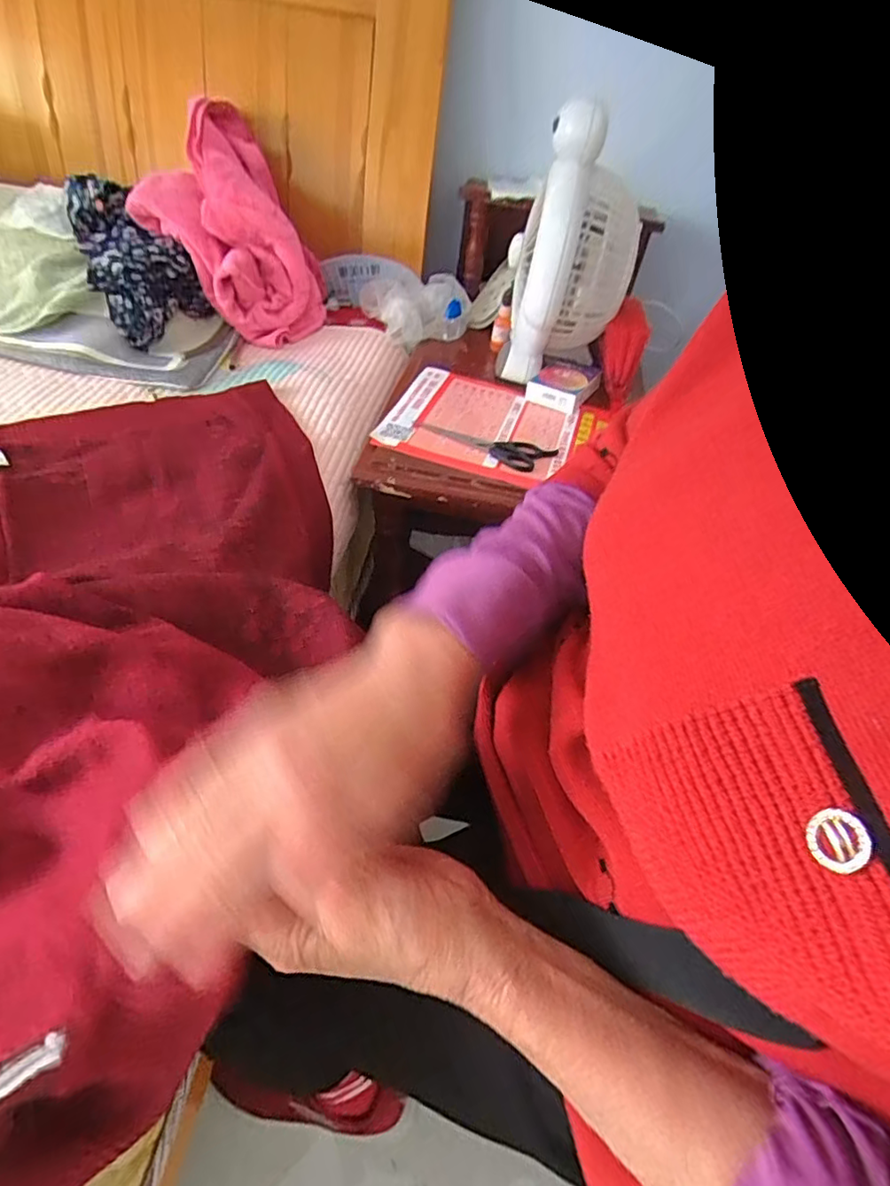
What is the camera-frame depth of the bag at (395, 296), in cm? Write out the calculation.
Opposite edges: (320, 270), (471, 307)
Physical size parallel to the image plane ≈ 23.9 cm
Size in pixels = √((471 - 320)² + (307 - 270)²) = 155 px
Focal length ≈ 580 px
Depth = focal length × physical size / size in pixels = 580 × 23.9 / 155 = 89.4 cm
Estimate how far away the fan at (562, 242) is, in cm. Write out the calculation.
Opposite edges: (600, 104), (508, 382)
Physical size parallel to the image plane ≈ 37.6 cm
Size in pixels = √((600 - 508)² + (382 - 104)²) = 293 px
Depth = focal length × physical size / size in pixels = 580 × 37.6 / 293 = 74.4 cm
